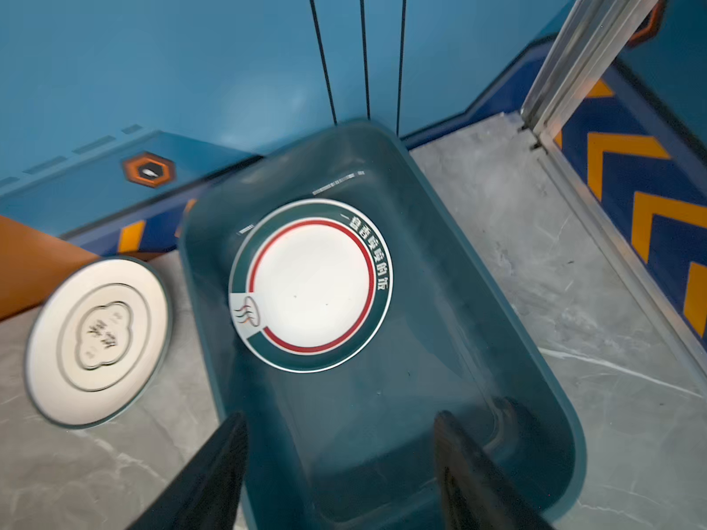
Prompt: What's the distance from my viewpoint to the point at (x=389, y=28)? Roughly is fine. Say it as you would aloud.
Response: twenty-five centimetres

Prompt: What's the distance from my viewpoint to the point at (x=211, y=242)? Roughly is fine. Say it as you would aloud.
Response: thirty-three centimetres

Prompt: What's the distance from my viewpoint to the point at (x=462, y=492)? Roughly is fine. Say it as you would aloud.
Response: eight centimetres

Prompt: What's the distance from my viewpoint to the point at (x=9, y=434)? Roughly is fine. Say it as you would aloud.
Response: thirty-three centimetres

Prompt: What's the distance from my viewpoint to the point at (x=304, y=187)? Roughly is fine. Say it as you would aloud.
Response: thirty-five centimetres

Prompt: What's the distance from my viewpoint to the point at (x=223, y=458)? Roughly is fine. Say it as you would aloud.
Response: eight centimetres

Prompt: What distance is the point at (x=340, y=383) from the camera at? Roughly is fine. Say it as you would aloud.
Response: thirty centimetres

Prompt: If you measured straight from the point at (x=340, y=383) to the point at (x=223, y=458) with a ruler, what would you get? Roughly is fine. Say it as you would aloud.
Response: twenty-four centimetres

